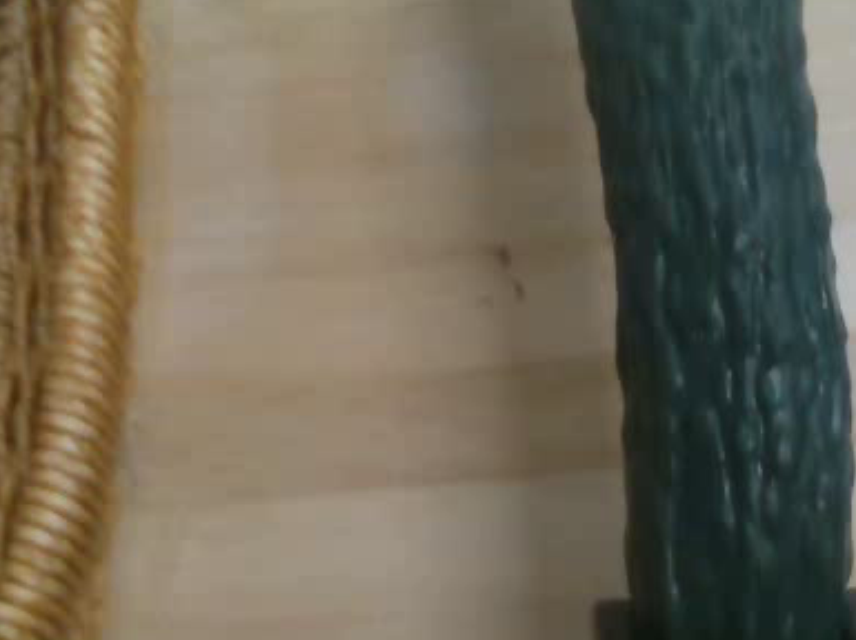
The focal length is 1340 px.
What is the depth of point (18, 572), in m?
0.229
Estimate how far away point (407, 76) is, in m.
0.288
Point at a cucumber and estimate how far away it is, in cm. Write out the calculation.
Position in the image: (732, 367)
Endpoints: (625, 406), (847, 385)
Apparent size = √((847 - 625)² + (406 - 385)²) = 223 px
Physical size ≈ 2.8 cm
Depth = focal length × physical size / apparent size = 1340 × 2.8 / 223 = 16.8 cm
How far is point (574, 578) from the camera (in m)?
0.252
